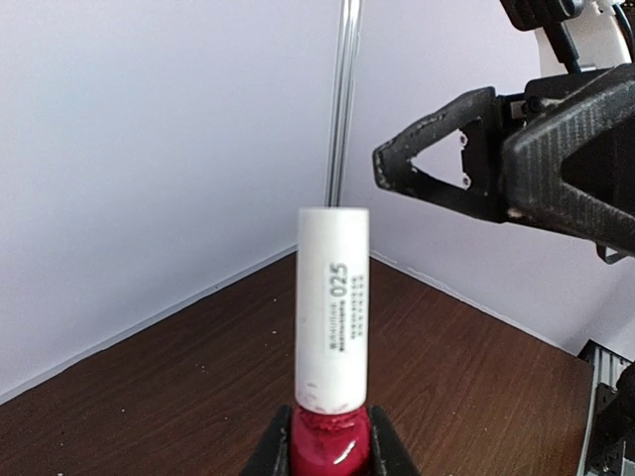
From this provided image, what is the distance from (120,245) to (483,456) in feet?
2.07

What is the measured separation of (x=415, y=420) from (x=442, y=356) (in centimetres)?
14.5

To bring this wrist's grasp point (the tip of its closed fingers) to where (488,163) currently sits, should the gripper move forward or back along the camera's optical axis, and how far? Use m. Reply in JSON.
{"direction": "forward", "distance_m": 0.045}

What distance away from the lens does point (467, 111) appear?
130 millimetres

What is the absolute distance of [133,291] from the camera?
0.52 m

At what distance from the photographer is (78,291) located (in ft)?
1.42

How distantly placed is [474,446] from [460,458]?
30 mm

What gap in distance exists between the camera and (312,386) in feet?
0.23

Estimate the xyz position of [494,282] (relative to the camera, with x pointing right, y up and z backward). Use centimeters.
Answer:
(36.5, -7.4, -66.0)

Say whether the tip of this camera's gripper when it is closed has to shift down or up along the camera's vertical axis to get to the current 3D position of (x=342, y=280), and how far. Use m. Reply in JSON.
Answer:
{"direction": "up", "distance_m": 0.047}

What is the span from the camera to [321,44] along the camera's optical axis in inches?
25.30

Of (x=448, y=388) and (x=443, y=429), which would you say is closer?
(x=443, y=429)

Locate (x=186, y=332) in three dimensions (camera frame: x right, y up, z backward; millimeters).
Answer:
(-242, -147, -532)

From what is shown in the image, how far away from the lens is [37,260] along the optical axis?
364mm

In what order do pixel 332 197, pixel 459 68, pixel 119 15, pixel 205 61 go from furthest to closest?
1. pixel 332 197
2. pixel 459 68
3. pixel 205 61
4. pixel 119 15

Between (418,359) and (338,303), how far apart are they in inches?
20.16

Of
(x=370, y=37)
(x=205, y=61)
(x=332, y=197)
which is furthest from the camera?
(x=332, y=197)

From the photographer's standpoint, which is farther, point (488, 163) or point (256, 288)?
point (256, 288)

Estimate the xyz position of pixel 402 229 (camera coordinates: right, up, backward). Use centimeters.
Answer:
(17.9, 4.3, -76.9)

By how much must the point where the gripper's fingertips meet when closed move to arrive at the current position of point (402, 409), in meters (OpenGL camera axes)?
(0.109, -0.180, -0.344)

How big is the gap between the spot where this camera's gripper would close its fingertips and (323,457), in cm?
2.9

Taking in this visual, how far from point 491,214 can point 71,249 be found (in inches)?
20.99

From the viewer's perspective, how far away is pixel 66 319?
424 millimetres

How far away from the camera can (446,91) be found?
1.931ft

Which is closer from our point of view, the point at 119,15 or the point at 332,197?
the point at 119,15

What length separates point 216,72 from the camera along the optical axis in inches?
19.43

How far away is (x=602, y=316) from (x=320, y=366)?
731mm
